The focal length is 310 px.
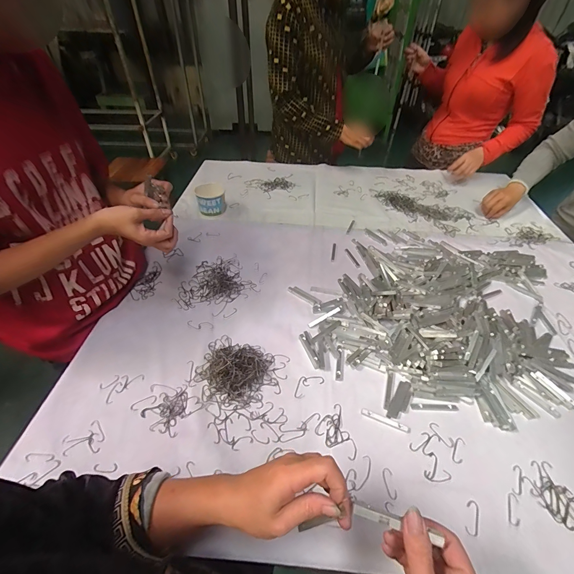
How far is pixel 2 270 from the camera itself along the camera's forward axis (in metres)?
0.476

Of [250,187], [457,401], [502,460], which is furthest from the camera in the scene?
[250,187]

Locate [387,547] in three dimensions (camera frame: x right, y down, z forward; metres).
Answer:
(0.095, 0.246, 0.290)

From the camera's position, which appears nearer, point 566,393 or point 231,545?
point 231,545

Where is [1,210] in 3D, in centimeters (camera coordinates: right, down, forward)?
(-42.0, -11.3, 45.3)

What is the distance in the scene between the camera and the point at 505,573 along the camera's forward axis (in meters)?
0.381

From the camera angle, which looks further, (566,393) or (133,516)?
(566,393)

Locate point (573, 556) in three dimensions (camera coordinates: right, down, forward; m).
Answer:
(0.367, 0.345, 0.394)

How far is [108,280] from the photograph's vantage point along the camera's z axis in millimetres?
640

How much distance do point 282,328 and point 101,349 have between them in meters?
0.365

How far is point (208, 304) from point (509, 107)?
4.241 feet

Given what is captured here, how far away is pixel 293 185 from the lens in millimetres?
1155

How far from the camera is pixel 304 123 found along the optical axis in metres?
1.145

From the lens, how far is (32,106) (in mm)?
715

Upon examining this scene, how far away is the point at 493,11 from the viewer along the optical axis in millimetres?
974

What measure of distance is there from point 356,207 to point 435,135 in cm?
59.7

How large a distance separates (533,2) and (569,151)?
47.2 centimetres

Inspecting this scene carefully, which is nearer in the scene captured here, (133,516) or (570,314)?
(133,516)

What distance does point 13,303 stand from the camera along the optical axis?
55.8 centimetres

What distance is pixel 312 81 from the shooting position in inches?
45.40

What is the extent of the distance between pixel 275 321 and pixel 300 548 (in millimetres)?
376

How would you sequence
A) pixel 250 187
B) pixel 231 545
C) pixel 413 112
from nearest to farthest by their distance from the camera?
pixel 231 545 < pixel 250 187 < pixel 413 112

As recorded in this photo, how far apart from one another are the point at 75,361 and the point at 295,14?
120.2cm
